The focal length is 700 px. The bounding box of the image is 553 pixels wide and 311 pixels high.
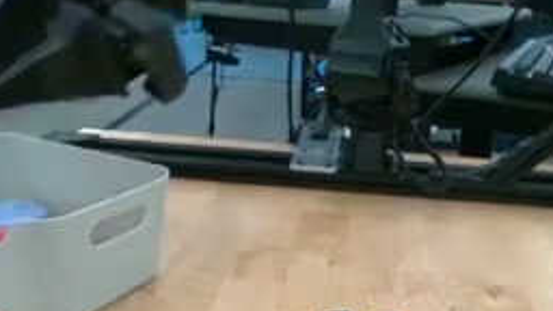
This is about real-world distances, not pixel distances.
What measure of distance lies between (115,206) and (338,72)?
0.34 m

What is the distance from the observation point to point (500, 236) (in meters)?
0.68

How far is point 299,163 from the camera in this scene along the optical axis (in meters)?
0.80

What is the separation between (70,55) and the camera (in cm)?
41.7

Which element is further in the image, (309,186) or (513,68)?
(513,68)

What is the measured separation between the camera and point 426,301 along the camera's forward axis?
0.55m

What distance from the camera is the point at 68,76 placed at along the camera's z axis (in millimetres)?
422

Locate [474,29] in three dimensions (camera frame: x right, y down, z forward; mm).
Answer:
(324, -205, 1158)

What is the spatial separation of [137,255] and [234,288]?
82mm

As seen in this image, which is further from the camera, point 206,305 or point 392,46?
point 392,46

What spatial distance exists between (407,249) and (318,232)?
87mm

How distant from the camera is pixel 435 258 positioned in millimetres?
626

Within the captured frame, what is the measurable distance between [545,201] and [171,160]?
0.42 metres

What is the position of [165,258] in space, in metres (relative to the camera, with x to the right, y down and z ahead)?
(-0.095, 0.089, 0.601)

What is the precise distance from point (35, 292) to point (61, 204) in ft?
0.49

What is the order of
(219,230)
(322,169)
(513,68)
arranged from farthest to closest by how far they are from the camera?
(513,68), (322,169), (219,230)

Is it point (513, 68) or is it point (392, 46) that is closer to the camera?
point (392, 46)

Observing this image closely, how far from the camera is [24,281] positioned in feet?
1.53

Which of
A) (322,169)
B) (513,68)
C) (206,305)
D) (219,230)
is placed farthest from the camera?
(513,68)

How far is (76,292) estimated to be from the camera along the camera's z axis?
477 mm

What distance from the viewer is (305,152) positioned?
2.668 ft

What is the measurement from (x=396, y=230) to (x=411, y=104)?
156mm

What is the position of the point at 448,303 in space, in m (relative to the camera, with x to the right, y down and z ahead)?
(0.137, 0.118, 0.547)
